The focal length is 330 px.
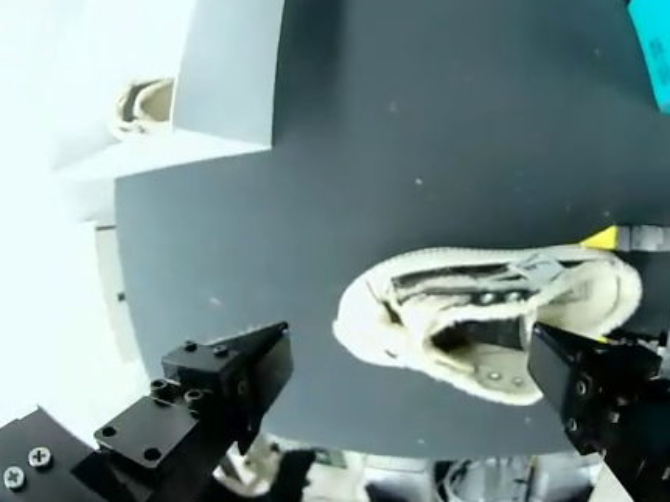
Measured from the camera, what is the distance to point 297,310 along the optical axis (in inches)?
14.02

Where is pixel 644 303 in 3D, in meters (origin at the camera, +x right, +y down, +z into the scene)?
(0.292, 0.064, 0.211)

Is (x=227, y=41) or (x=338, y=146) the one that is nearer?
(x=227, y=41)

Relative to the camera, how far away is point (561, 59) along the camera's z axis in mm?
210

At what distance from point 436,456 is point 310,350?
196 mm

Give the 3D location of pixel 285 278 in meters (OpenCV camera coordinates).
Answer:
(-0.055, 0.031, 0.356)

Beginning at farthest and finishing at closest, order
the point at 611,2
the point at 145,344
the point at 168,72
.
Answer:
the point at 145,344 → the point at 168,72 → the point at 611,2

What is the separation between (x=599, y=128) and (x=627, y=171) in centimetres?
5.0

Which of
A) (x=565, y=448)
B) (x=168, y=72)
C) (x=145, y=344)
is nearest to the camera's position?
(x=565, y=448)

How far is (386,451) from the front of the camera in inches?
13.76

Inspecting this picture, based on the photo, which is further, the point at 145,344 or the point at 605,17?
the point at 145,344

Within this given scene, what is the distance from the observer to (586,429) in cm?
5.5

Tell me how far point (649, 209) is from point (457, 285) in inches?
8.14

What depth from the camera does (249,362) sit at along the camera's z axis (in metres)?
0.087

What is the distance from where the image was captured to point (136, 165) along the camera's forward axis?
36.4cm

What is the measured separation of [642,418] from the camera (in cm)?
3.9

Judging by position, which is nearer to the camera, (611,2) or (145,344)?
(611,2)

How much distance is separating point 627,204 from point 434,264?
0.193m

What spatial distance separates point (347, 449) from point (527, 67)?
47.9cm

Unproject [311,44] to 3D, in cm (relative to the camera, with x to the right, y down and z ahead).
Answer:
(-3.6, -21.9, 30.5)

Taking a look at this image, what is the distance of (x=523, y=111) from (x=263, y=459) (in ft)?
6.134

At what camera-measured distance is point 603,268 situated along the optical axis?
19.4 cm

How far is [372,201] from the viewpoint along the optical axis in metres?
0.304
